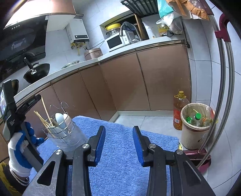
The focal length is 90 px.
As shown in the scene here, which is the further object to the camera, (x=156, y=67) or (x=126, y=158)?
(x=156, y=67)

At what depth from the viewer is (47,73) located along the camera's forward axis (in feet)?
2.27

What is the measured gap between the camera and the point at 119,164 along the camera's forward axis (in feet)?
0.65

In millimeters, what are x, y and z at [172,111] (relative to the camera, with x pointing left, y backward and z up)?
(-558, -853, -65)

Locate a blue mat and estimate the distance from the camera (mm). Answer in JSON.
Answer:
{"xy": [120, 158], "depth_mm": 216}

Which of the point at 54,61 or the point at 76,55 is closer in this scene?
the point at 54,61

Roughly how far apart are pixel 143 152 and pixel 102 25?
1.86 metres

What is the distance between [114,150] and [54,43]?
1.57 m

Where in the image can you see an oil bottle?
[179,111]

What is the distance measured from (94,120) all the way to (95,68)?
0.70m

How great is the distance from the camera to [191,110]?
1.757 ft

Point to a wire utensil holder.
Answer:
(60, 132)

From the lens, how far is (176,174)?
45 mm

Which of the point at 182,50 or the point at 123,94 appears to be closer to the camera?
the point at 182,50

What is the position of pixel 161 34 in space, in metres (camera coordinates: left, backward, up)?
(-0.537, -0.818, 0.889)

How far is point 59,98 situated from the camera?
1.968 ft

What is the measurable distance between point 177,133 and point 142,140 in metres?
0.82

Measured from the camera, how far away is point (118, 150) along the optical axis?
0.796ft

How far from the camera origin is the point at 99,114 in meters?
0.97

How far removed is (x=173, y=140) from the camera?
204 mm

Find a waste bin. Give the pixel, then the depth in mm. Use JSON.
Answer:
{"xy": [196, 129], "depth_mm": 370}
